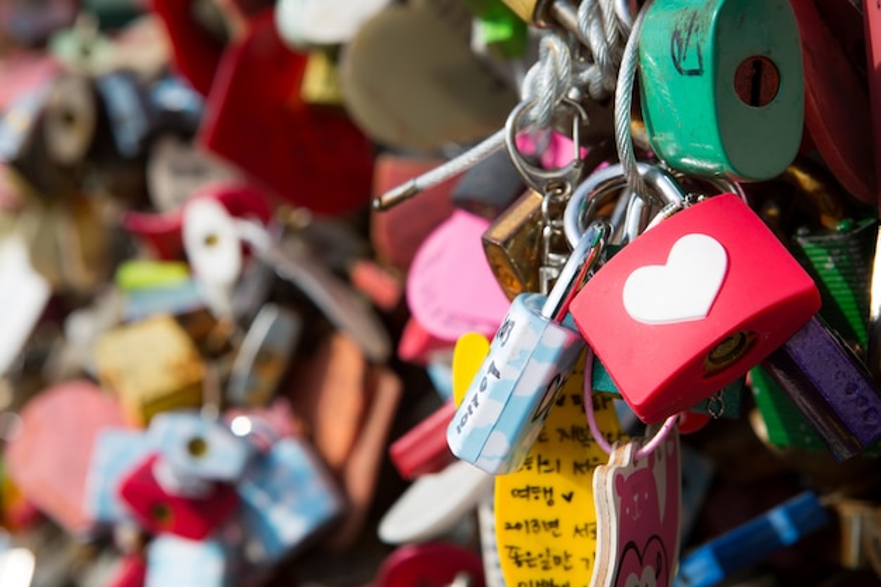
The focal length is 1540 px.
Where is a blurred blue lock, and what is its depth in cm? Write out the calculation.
Position in the image: (286, 501)
Edges: (258, 565), (308, 448)
Span in pixels = √((308 - 258)² + (565 - 448)²) = 127 px
Actual span ≈ 3.8 cm
Distance = focal length · actual span / span in pixels = 1540 · 3.8 / 127 = 46.1 cm
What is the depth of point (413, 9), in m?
0.42
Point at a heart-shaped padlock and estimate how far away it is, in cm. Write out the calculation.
Position in the image: (693, 304)
Edges: (605, 363), (780, 242)
Span in pixels = √((780 - 605)² + (363 - 242)²) = 213 px
Actual span ≈ 3.9 cm
Distance = focal length · actual span / span in pixels = 1540 · 3.9 / 213 = 28.2 cm
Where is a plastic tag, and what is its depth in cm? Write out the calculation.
Position in the image: (446, 278)
Edges: (453, 213), (459, 335)
Span in pixels = √((459 - 453)² + (335 - 213)²) = 122 px
Actual span ≈ 3.0 cm
Distance = focal length · actual span / span in pixels = 1540 · 3.0 / 122 = 37.9 cm
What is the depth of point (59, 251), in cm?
60.8
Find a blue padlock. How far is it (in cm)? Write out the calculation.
Position in the image: (525, 368)
Edges: (474, 463), (601, 221)
Span in pixels = √((601 - 474)² + (463 - 221)²) = 273 px
Actual span ≈ 5.3 cm
Distance = focal length · actual span / span in pixels = 1540 · 5.3 / 273 = 29.9 cm
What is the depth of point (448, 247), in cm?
39.0
